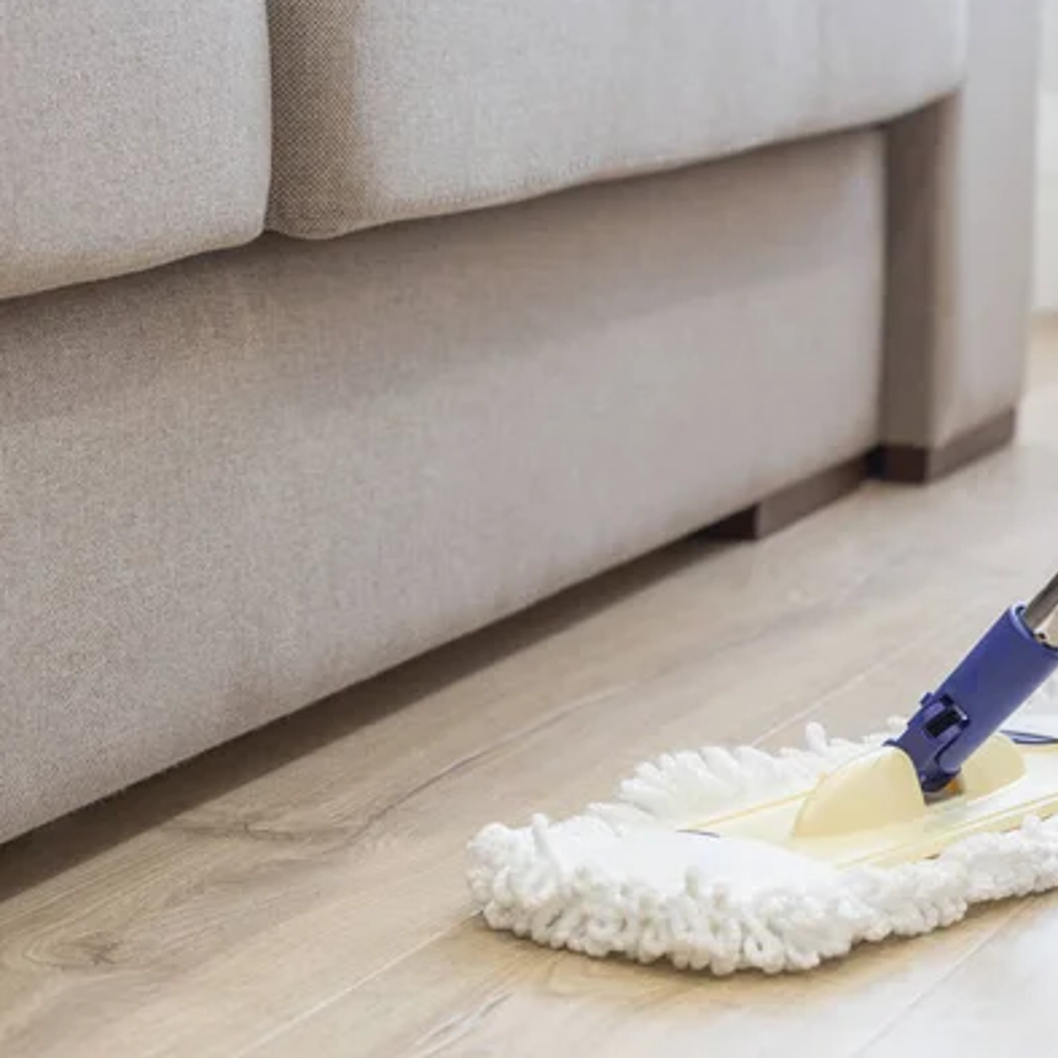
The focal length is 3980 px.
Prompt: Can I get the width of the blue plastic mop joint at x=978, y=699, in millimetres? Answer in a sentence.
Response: The true width of the blue plastic mop joint at x=978, y=699 is 35 millimetres.

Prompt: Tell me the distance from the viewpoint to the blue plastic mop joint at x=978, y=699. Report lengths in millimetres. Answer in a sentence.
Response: Seen from the camera, the blue plastic mop joint at x=978, y=699 lies at a depth of 1979 millimetres.

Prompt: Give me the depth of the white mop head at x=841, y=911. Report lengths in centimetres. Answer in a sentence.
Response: Along the camera's viewing axis, the white mop head at x=841, y=911 is 188.5 centimetres out.

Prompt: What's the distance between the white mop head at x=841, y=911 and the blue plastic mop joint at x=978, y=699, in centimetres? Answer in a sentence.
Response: The segment joining the white mop head at x=841, y=911 and the blue plastic mop joint at x=978, y=699 has a length of 15.2 centimetres.

